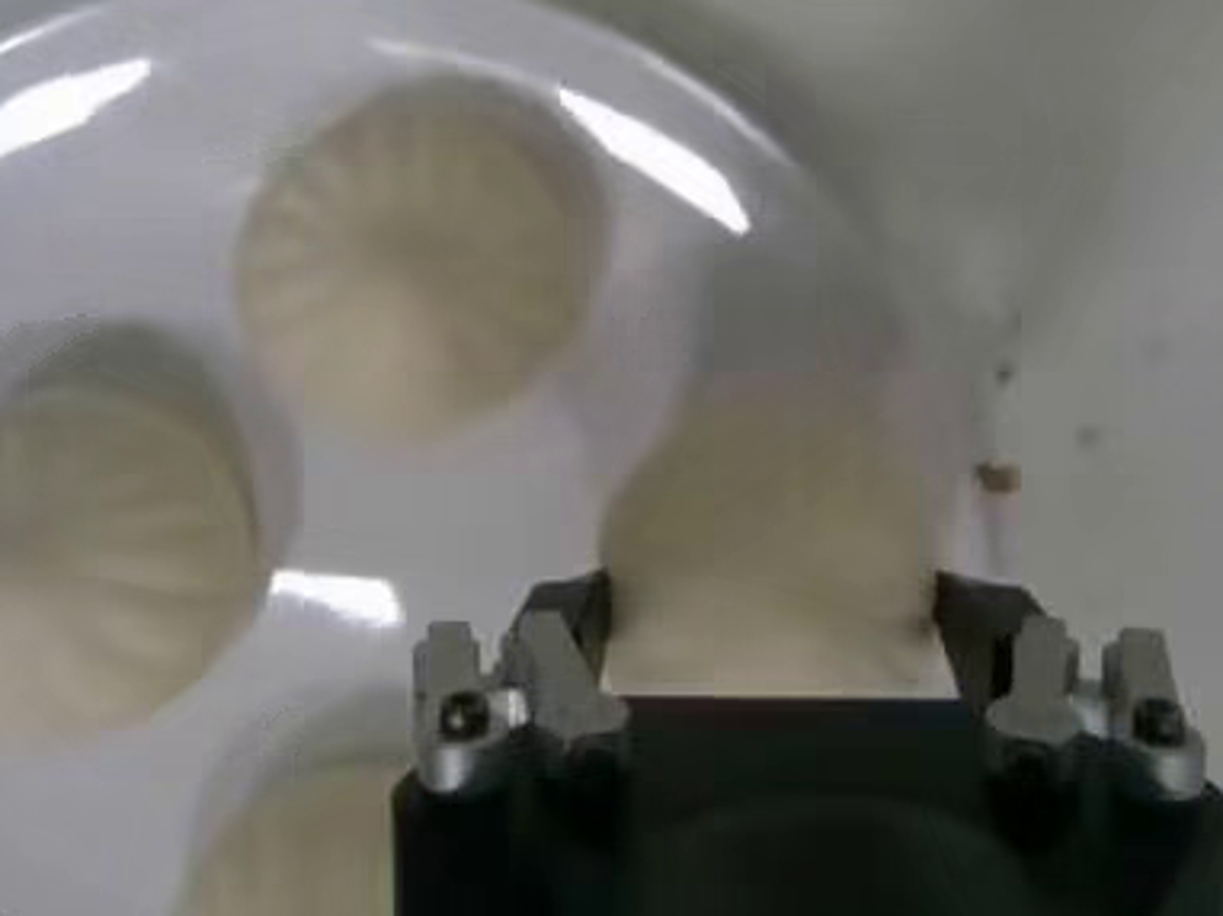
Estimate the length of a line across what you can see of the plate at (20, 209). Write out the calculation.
Actual size ≈ 20.0 cm
Edge pixels: (50, 19), (370, 746)
Size in the image = √((370 − 50)² + (746 − 19)²) = 794 px
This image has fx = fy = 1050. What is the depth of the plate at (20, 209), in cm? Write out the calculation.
Distance from the camera = focal length × actual size ÷ size in the image = 1050 × 20.0 ÷ 794 = 26.4 cm
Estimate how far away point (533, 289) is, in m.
0.276
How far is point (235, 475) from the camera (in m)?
0.273
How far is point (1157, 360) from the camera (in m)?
0.327
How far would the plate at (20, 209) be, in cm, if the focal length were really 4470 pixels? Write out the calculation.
Distance from the camera = focal length × actual size ÷ size in the image = 4470 × 20.0 ÷ 794 = 112.6 cm
